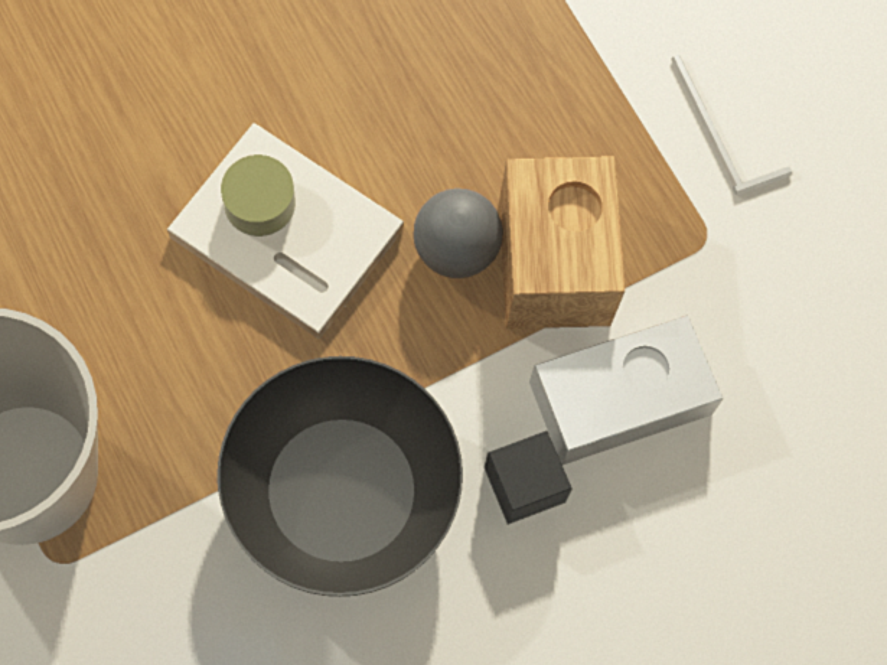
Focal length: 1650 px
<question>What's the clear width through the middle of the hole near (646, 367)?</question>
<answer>approx. 2.0 centimetres</answer>
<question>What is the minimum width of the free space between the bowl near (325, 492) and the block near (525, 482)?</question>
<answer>approx. 1.3 centimetres</answer>
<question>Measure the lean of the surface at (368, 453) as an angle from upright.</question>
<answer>approx. 90 degrees</answer>
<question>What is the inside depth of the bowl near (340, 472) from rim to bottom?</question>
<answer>approx. 3.0 centimetres</answer>
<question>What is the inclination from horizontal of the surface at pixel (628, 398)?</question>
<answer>approx. 0 degrees</answer>
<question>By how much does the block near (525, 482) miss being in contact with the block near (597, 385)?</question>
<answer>approx. 0.5 centimetres</answer>
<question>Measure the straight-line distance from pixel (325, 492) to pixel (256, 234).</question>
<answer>approx. 12.1 centimetres</answer>
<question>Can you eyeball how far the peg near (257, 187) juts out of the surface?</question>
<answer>approx. 1.7 centimetres</answer>
